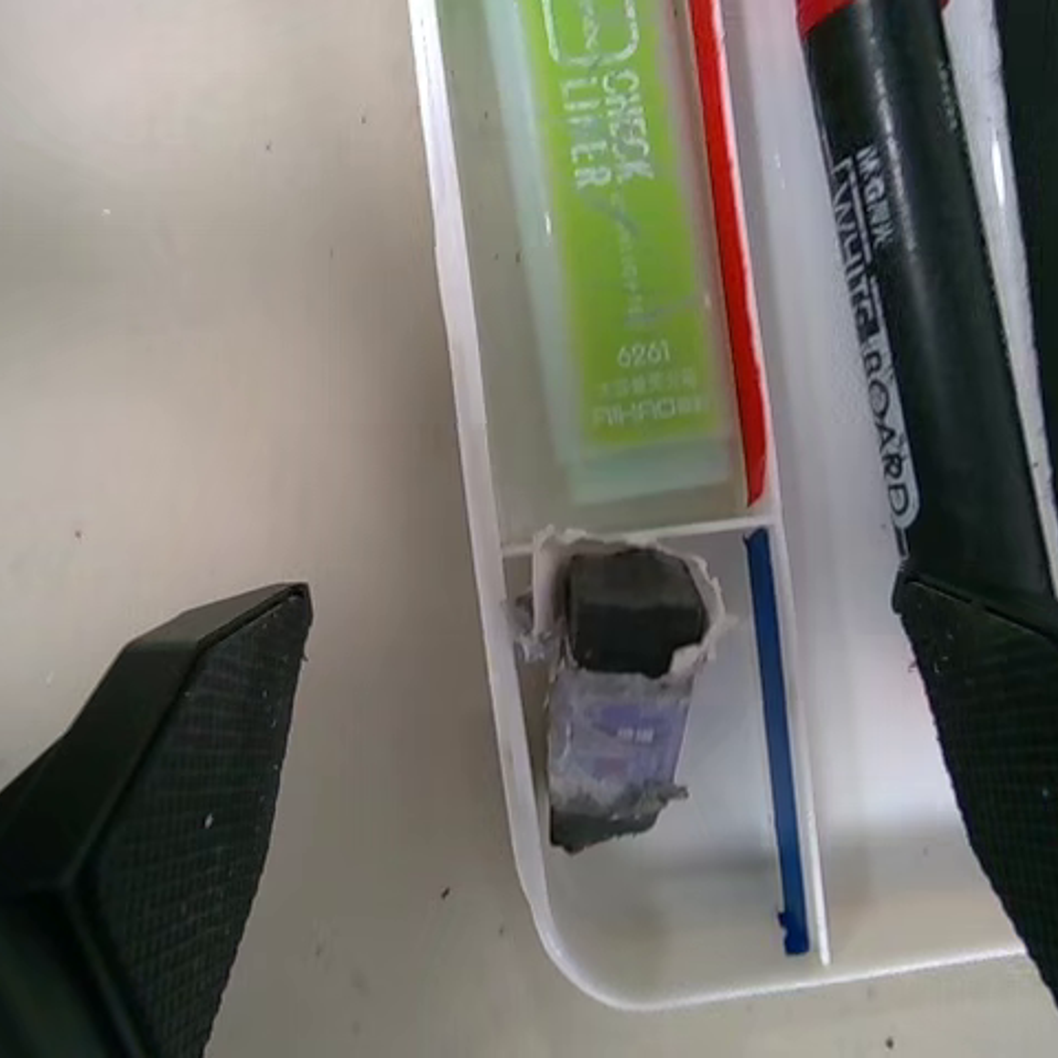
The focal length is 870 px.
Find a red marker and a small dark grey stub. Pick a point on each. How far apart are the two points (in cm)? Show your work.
Red marker: at (935, 331), depth ≈ 11.4 cm
Small dark grey stub: at (618, 662), depth ≈ 10.2 cm
Difference across the image ≈ 6.0 cm
Depth difference = 11.4 - 10.2 = 1.2 cm
Straight-line distance = √(difference across the image² + depth difference²) = √(6.0² + 1.2²) = 6.1 cm
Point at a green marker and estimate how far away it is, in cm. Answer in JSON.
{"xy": [613, 219], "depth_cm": 11.1}
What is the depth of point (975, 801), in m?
0.09
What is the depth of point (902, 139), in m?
0.11
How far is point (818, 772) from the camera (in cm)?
12.7
